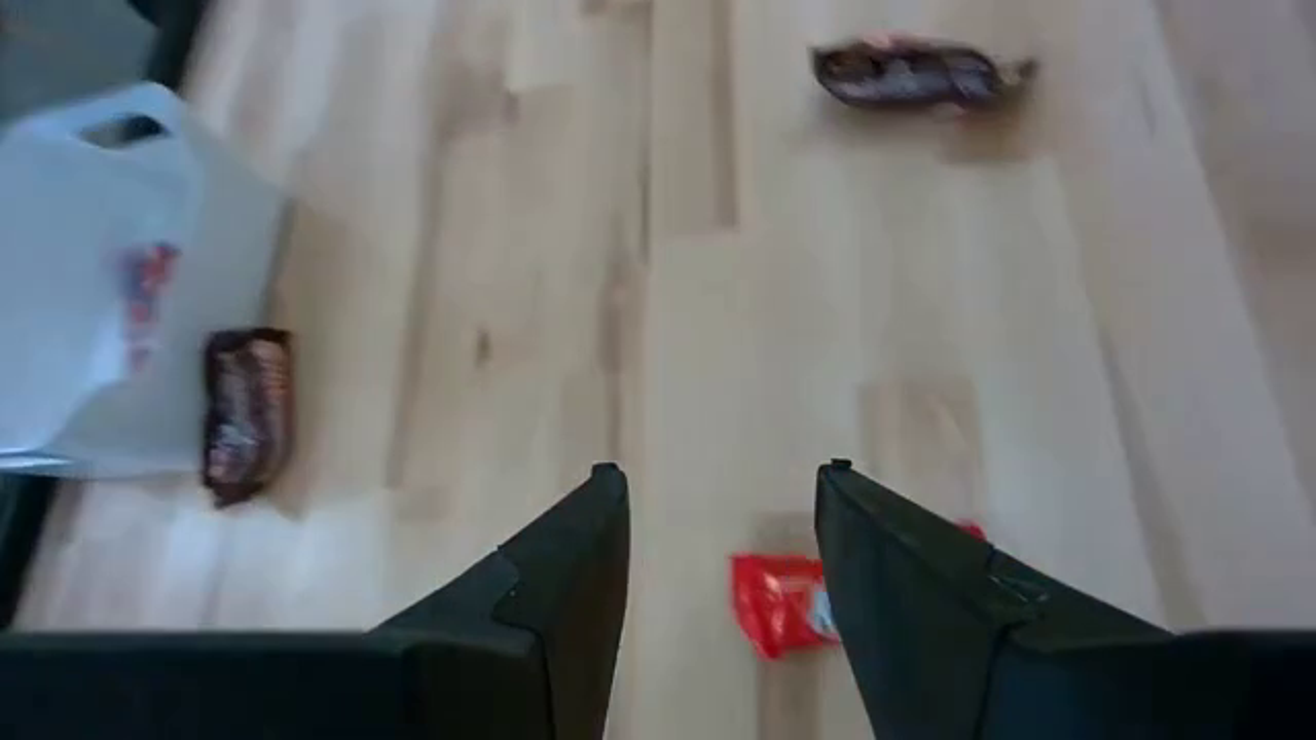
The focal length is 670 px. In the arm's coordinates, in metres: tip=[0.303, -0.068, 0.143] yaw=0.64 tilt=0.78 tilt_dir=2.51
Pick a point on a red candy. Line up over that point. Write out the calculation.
Red candy: pixel (788, 603)
Where the gripper would land: (804, 574)
Error right in the picture ≈ -0.007 m
Error up in the picture ≈ -0.010 m
Picture right, in the arm's axes = (cos(yaw), sin(yaw)) = (cos(0.64), sin(0.64)) = (0.802, 0.597)
Picture up, in the arm's axes = (-sin(yaw), cos(yaw)) = (-0.597, 0.802)
Move = error right * picture right + error up * picture up = -0.007 * (0.802, 0.597) + (-0.010) * (-0.597, 0.802) = (0.000, -0.012) m
Target = tip + move = (0.303, -0.068) + (0.000, -0.012) = (0.303, -0.080) m
Distance to move = sqrt(0.000^2 + (-0.012)^2) = 0.012 m
Lined up before the move (within 0.02 m)? 0.012 < 0.02, so yes
